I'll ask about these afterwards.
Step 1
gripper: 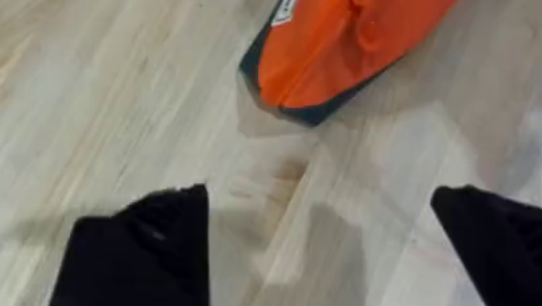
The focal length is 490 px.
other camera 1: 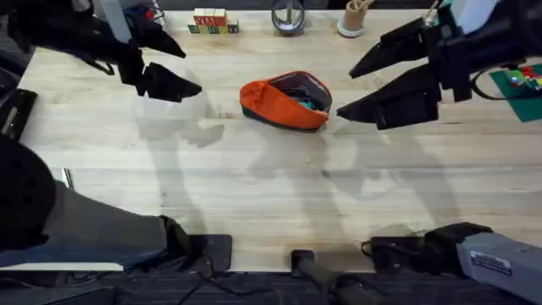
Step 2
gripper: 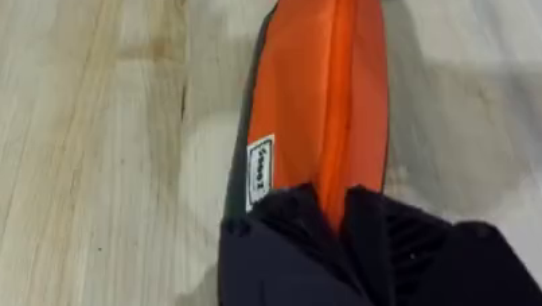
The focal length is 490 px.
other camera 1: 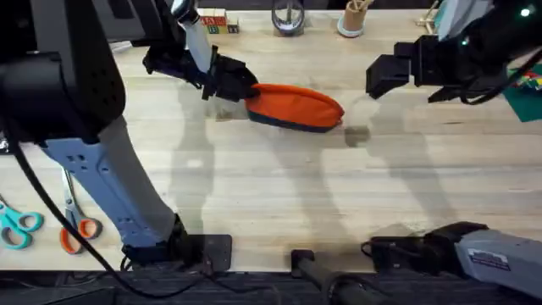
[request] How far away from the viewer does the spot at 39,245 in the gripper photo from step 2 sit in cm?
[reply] 24.5
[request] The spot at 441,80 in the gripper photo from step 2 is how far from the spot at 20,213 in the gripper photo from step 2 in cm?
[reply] 29.4
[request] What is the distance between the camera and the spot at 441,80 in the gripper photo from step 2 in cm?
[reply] 36.8
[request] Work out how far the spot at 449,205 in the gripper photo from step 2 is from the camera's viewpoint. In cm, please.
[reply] 31.2
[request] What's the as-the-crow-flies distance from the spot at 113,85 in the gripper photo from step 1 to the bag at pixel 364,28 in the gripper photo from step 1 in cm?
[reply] 18.2
